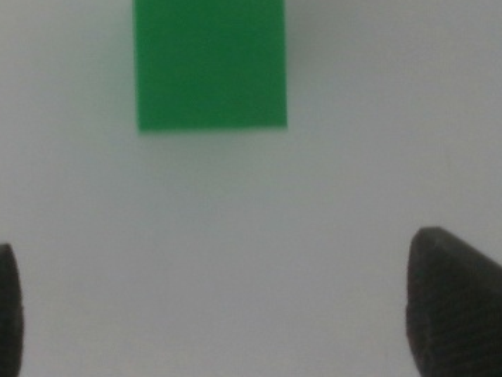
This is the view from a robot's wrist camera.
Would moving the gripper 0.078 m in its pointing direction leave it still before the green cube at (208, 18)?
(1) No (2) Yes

2

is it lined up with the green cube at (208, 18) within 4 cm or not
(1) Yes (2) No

1

